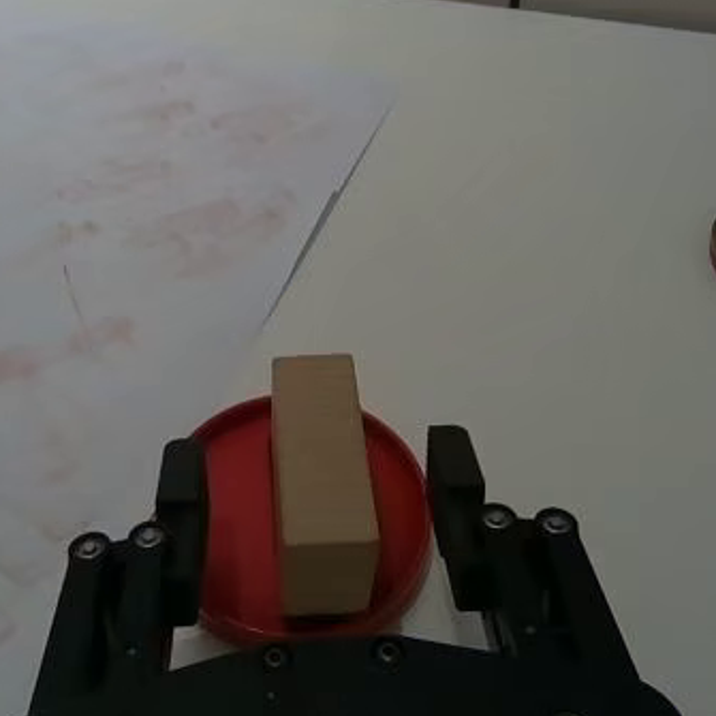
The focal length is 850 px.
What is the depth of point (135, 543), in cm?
14.5
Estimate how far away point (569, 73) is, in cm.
36.3
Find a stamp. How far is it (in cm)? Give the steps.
Position in the image: (319, 484)
Opposite edges: (315, 356), (334, 616)
Size in the image = sqrt((334 - 315)**2 + (616 - 356)**2) = 261 px
Physical size ~ 5.2 cm
Distance = focal length * physical size / size in the image = 850 * 5.2 / 261 = 16.9 cm
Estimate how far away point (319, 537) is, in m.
0.158
